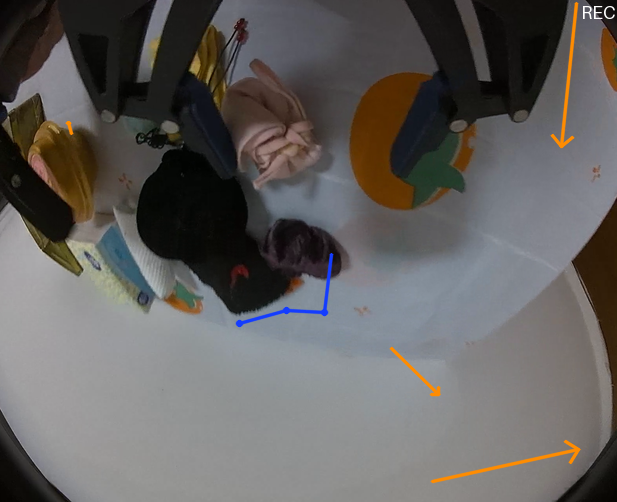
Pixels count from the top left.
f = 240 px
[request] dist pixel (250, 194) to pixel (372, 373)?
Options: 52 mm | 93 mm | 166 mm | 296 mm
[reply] 296 mm
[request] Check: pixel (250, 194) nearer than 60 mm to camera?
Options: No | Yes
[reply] No
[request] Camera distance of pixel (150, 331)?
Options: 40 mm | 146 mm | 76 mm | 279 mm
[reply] 279 mm
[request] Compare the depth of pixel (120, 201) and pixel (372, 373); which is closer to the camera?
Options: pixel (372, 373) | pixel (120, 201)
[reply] pixel (120, 201)
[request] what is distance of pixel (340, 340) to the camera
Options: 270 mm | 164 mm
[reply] 270 mm
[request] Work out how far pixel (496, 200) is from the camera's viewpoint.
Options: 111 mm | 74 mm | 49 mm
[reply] 111 mm
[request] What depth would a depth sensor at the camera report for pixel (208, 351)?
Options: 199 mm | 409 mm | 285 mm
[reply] 285 mm
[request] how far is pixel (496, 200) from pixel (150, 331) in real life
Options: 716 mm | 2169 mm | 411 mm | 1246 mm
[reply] 411 mm
